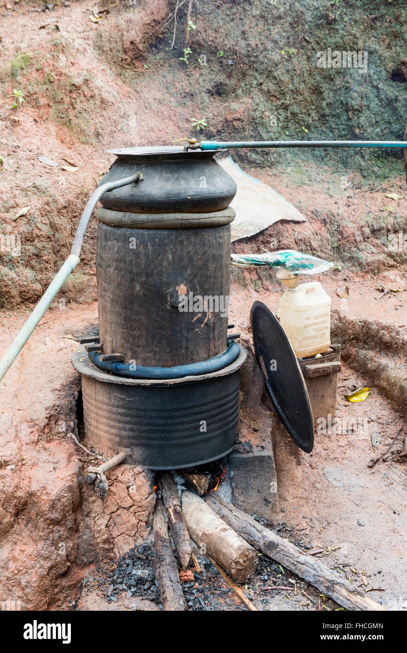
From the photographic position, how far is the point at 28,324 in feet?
7.89

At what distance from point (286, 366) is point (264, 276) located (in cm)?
227

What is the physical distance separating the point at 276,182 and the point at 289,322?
310 cm

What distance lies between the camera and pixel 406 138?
6.14 m

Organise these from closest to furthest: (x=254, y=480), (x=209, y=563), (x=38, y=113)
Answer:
(x=209, y=563), (x=254, y=480), (x=38, y=113)

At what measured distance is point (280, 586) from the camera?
3.24 m

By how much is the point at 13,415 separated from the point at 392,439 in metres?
3.38

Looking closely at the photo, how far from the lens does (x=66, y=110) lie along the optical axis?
6.47 meters

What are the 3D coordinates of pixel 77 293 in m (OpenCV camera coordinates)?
(-1.34, -0.35, 5.58)

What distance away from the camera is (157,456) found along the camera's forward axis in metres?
3.63

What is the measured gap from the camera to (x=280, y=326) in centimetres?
405

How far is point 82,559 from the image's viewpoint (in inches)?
137

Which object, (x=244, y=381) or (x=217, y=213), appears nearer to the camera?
(x=217, y=213)

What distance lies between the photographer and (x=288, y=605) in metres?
3.13

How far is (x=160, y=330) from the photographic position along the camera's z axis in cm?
350

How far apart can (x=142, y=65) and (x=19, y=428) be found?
5.86m

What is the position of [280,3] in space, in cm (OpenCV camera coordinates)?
(111, -470, 763)

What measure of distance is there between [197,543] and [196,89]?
6319 millimetres

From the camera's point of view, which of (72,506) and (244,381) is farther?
(244,381)

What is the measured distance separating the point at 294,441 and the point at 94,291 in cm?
262

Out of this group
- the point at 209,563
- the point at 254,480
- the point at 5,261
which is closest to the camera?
the point at 209,563

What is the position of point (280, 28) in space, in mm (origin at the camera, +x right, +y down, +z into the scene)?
(1116, -4319, 7617)
